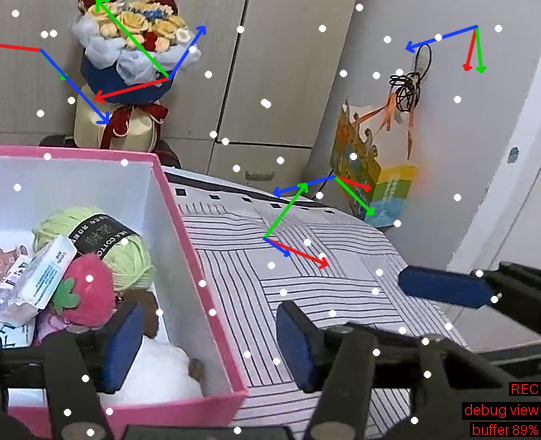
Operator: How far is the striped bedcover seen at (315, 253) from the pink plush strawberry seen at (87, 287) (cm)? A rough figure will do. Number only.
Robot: 34
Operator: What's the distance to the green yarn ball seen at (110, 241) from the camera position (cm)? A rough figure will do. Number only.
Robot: 34
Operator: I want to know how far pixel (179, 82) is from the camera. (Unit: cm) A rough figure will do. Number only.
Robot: 107
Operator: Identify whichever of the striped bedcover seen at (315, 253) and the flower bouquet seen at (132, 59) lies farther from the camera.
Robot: flower bouquet
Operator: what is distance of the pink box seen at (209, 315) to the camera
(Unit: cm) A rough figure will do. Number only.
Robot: 28
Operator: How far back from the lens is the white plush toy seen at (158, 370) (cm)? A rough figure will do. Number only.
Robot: 25
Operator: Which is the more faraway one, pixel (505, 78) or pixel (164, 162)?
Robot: pixel (164, 162)
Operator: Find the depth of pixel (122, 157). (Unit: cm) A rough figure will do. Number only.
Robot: 41
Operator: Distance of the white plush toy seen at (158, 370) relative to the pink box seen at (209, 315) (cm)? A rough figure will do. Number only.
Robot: 5
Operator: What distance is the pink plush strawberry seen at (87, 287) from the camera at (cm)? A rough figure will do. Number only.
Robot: 29
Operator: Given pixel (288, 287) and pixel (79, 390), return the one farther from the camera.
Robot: pixel (288, 287)
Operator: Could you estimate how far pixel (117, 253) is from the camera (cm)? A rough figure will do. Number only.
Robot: 34
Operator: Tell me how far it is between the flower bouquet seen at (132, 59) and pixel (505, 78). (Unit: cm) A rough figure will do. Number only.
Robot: 74
